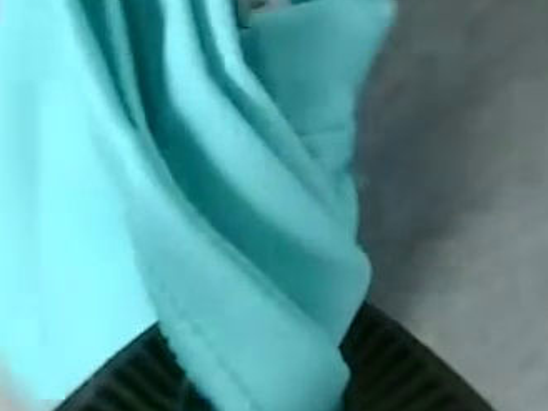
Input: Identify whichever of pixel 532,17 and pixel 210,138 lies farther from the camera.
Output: pixel 532,17
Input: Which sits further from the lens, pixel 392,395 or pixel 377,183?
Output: pixel 377,183
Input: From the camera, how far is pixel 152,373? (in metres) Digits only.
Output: 0.109
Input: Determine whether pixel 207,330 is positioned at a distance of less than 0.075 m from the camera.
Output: No
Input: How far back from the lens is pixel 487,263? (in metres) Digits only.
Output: 0.184
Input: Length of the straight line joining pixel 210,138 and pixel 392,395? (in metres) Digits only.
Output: 0.044
